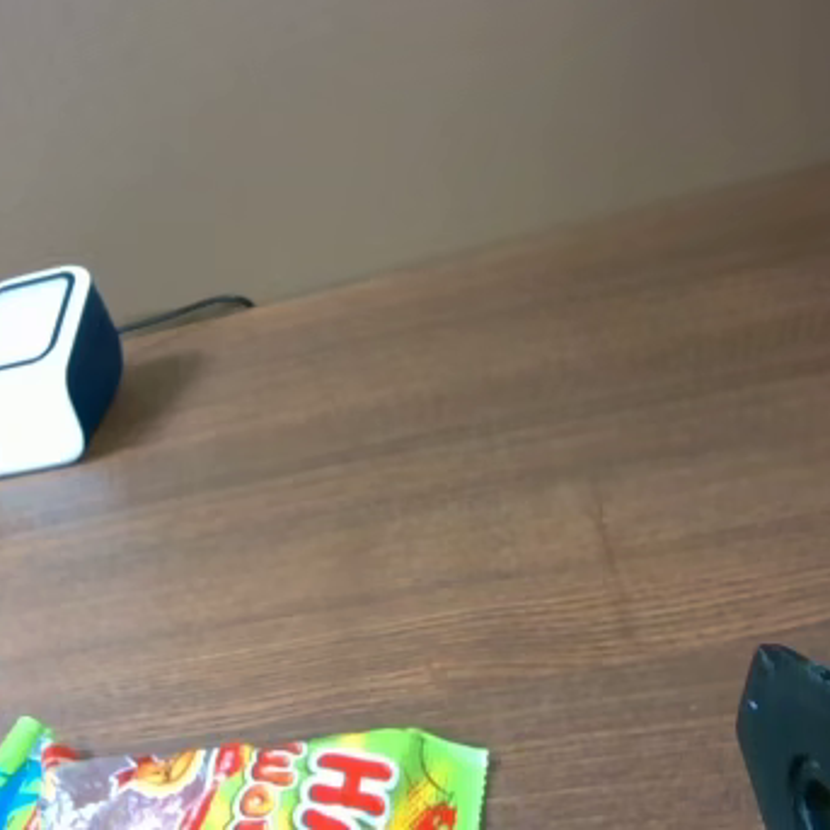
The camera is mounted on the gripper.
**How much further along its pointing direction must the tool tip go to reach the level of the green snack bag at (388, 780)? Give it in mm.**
95

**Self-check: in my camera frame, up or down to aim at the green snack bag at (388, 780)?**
down

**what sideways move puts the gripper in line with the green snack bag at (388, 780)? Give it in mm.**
7 right

